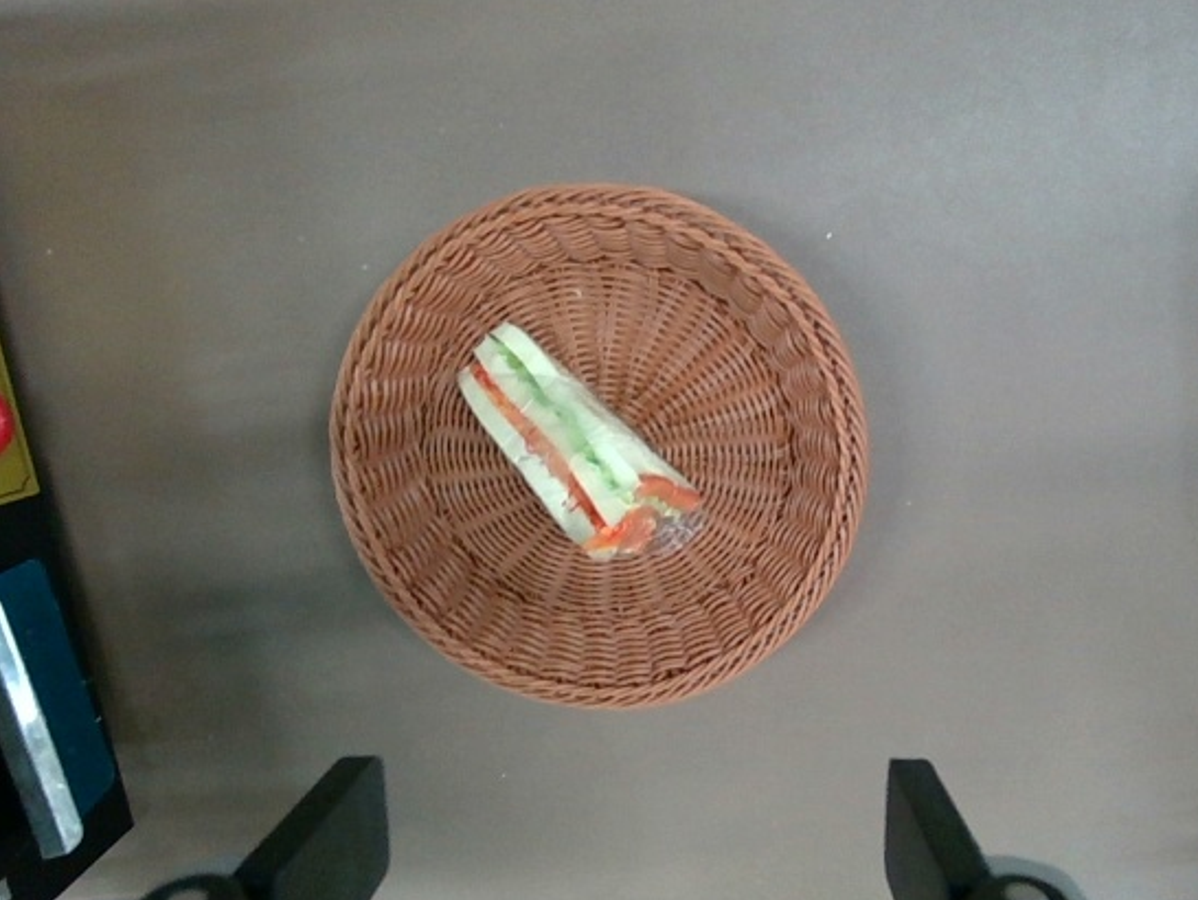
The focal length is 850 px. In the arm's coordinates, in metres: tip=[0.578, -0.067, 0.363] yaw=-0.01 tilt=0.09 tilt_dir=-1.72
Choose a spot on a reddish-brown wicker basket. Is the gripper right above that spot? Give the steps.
Reddish-brown wicker basket: at (687, 323)
Going straight down, the gripper lands at: (688, 441)
Gap right in the image ≈ 0.000 m
Gap up in the image ≈ 0.068 m
Image right, in the arm's axes = (cos(yaw), sin(yaw)) = (cos(-0.01), sin(-0.01)) = (1.000, -0.010)
Image up, in the arm's axes = (-sin(yaw), cos(yaw)) = (0.010, 1.000)
Move = gap right × image right + gap up × image up = 0.000 × (1.000, -0.010) + 0.068 × (0.010, 1.000) = (0.001, 0.068) m
Goal = tip + move = (0.578, -0.067) + (0.001, 0.068) = (0.579, 0.001) m
Length of the move = √(0.001² + 0.068²) = 0.068 m
Lined up (within 0.02 m)? 0.068 ≥ 0.02, so no
